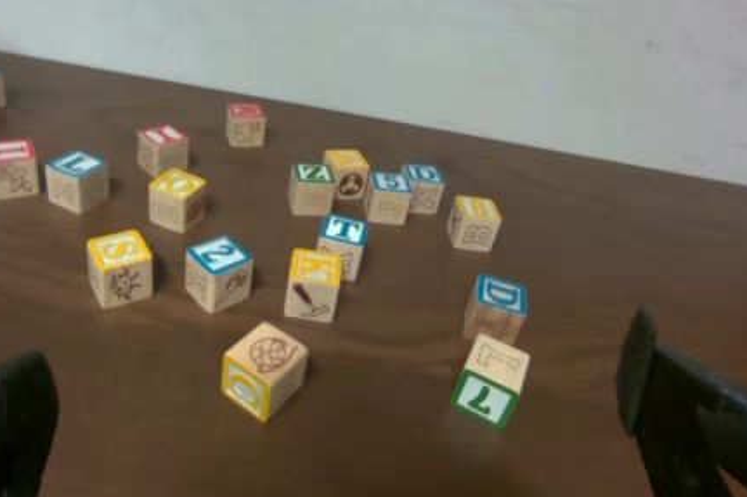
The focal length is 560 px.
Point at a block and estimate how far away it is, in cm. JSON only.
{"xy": [267, 355], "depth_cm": 27.4}
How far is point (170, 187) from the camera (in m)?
0.384
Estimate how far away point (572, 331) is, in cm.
37.5
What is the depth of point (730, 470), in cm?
7.2
